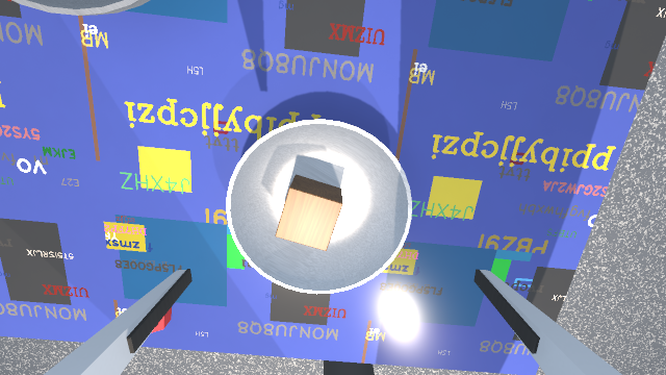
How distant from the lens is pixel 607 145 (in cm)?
24.1

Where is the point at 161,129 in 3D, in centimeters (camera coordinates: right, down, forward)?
(-14.0, -4.7, 23.4)

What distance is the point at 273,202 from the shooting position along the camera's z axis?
0.25 metres

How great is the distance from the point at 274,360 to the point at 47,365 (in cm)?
86.8

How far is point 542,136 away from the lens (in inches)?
9.40

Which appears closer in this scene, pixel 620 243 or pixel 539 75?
pixel 539 75

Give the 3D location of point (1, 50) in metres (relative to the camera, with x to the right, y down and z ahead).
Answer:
(-0.250, -0.103, 0.217)

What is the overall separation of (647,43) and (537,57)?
0.08 m

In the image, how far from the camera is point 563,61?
22.3 centimetres

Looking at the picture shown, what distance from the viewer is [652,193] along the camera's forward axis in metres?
0.93

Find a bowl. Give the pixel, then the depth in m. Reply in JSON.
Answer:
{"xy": [359, 222], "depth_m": 0.253}

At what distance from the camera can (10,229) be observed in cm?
25.7

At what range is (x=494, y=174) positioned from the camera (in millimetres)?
247

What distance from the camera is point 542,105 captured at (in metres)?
0.23

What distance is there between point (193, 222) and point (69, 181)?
10.7 cm

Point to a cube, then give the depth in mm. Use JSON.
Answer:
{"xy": [310, 213], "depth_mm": 208}

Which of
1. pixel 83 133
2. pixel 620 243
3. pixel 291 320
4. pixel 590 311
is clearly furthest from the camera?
pixel 590 311

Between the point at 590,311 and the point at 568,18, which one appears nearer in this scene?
the point at 568,18

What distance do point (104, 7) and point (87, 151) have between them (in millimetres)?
129
